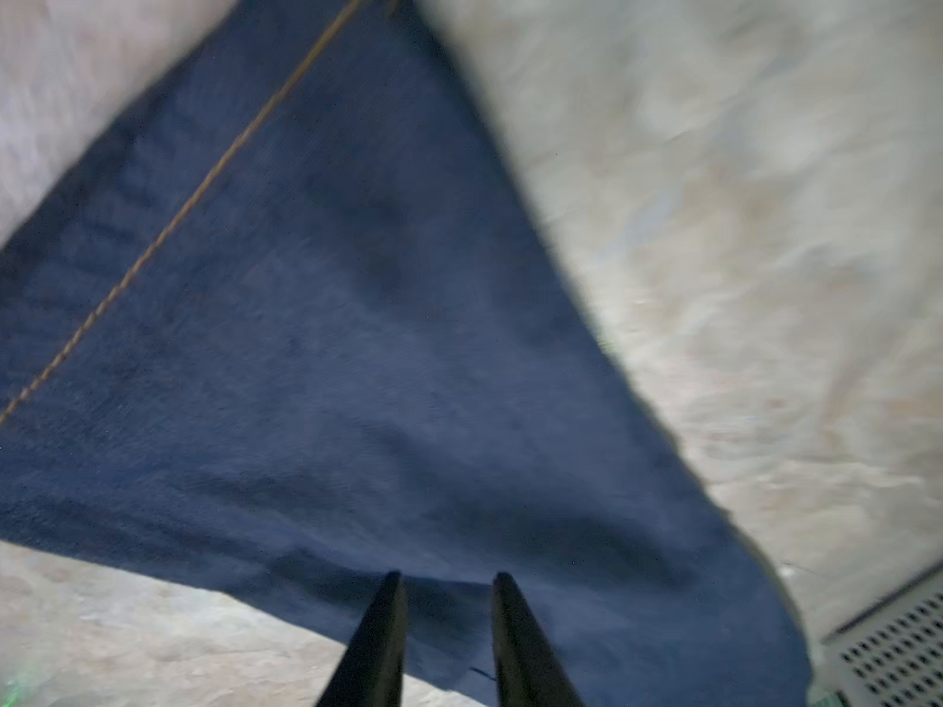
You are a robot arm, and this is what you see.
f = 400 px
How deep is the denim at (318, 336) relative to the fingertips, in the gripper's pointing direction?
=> About 5.3 cm.
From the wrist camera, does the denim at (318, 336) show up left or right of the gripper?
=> My answer: left.
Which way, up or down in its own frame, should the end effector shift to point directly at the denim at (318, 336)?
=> Shift up.
